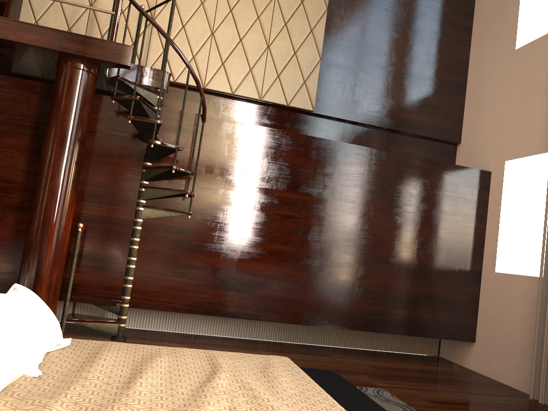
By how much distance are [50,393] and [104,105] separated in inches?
123

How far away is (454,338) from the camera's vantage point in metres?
4.87

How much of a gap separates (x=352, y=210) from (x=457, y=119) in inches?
80.5

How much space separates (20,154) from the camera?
13.1 feet

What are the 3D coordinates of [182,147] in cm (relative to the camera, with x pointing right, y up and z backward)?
(-75, 47, -397)

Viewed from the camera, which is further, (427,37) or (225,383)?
(427,37)

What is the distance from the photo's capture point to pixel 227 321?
193 inches

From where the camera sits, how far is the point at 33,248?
3.64 m

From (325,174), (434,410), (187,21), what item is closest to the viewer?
(434,410)

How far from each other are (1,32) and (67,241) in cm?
162

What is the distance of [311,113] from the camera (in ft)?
17.4

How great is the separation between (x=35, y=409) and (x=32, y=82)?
134 inches

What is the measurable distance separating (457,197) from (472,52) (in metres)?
1.97

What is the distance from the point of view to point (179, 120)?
433cm

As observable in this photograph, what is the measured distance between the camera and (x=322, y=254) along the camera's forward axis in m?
4.58

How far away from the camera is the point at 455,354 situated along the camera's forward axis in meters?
5.20

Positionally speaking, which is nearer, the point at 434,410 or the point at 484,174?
the point at 434,410

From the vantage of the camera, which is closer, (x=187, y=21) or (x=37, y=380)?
(x=37, y=380)

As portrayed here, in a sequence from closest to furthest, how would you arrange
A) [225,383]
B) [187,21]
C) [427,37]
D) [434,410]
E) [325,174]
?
[225,383] < [434,410] < [325,174] < [187,21] < [427,37]

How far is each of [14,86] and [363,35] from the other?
3.61 metres

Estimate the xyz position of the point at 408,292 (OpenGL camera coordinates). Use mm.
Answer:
(1335, -866, -4773)

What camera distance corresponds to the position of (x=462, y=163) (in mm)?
5605

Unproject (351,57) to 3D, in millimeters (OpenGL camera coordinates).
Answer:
(868, 1669, -5417)
